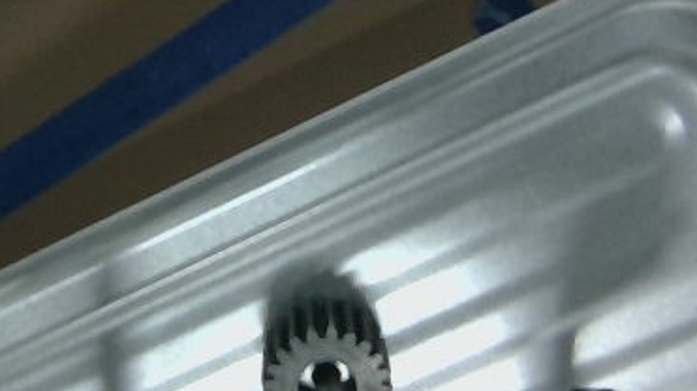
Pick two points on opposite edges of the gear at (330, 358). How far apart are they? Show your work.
True size ≈ 2.0 cm
Edge pixels: (263, 358), (386, 358)
Apparent size = 386 - 263 = 123 px
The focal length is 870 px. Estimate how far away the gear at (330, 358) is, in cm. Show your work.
Distance = focal length × true size / apparent size = 870 × 2.0 / 123 = 14.1 cm
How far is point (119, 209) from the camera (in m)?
0.15
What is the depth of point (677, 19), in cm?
14.1
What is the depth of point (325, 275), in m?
0.15
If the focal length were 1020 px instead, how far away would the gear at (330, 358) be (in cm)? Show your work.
Distance = focal length × true size / apparent size = 1020 × 2.0 / 123 = 16.6 cm
